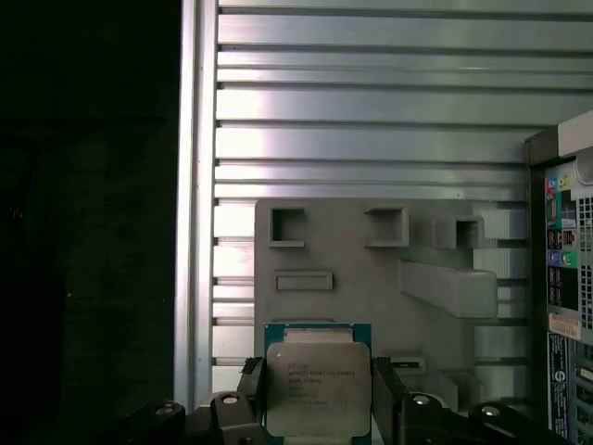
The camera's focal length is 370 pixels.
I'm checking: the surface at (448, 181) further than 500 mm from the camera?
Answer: No
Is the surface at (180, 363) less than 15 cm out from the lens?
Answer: No
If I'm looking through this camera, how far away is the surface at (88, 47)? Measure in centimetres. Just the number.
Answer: 121.0
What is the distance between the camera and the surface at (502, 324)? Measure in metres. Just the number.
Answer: 0.369
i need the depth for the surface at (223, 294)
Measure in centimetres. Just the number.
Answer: 36.7
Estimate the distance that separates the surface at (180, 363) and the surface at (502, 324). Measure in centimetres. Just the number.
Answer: 32.7
